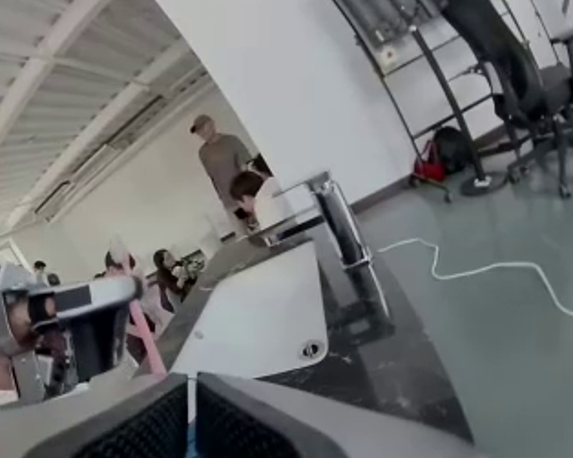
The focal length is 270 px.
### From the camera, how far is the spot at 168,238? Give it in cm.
475.3 centimeters

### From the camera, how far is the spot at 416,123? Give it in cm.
201.8 centimeters

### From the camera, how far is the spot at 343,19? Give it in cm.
184.2 centimeters

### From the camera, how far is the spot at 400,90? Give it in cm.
195.1 centimeters

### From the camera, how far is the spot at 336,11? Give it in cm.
182.9 centimeters

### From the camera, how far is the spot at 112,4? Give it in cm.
170.9 centimeters

